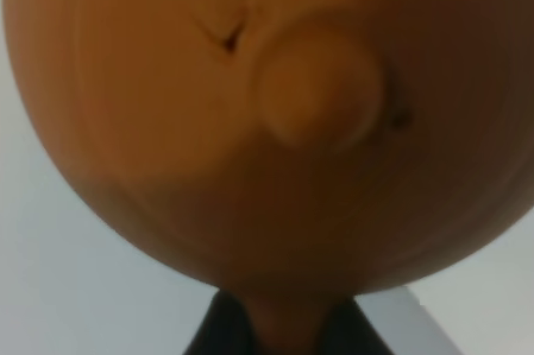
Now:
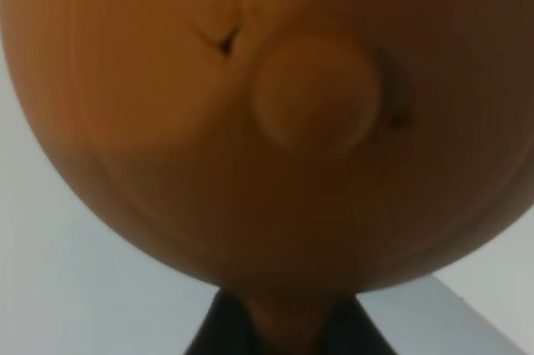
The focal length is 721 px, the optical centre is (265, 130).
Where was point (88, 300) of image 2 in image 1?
[10, 221]
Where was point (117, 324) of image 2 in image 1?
[35, 251]
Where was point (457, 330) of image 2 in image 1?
[381, 316]
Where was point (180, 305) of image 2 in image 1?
[106, 243]
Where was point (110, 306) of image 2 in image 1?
[31, 231]
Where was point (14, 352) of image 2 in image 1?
out of view
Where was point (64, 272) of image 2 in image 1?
out of view
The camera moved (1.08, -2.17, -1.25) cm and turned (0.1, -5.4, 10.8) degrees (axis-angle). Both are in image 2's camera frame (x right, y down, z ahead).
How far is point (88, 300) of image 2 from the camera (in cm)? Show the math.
In image 1: (10, 221)
Lens distortion: small
Without the rotation = (10, 221) rotated by (-0.1, 5.4, -10.8) degrees = (105, 258)
Shift in y = 258 − 300 = -42 px
Pixels from centre = 258 − 130 = 128 px
Depth = (focal length × move down − pixels from centre × move ahead) / shift = (721 × (-2.17) − 128 × (-1.25)) / (-42) = (-1564.57 − (-160)) / (-42) = -1404.57 / (-42) = 33.4 cm
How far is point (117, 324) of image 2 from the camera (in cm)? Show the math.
In image 1: (35, 251)
Lens distortion: small
Without the rotation = (35, 251) rotated by (-0.1, 5.4, -10.8) degrees = (133, 283)
Shift in y = 283 − 324 = -41 px
Pixels from centre = 283 − 130 = 153 px
Depth = (focal length × move down − pixels from centre × move ahead) / shift = (721 × (-2.17) − 153 × (-1.25)) / (-41) = (-1564.57 − (-191.25)) / (-41) = -1373.32 / (-41) = 33.5 cm
